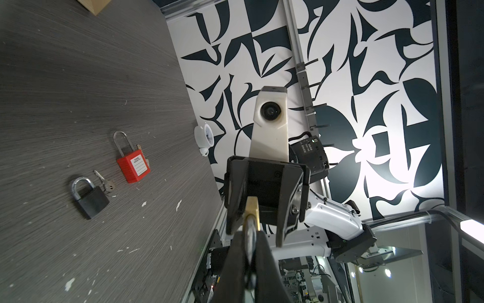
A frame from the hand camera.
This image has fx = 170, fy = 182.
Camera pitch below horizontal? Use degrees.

10 degrees

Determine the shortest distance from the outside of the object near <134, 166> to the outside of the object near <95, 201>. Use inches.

2.1 inches

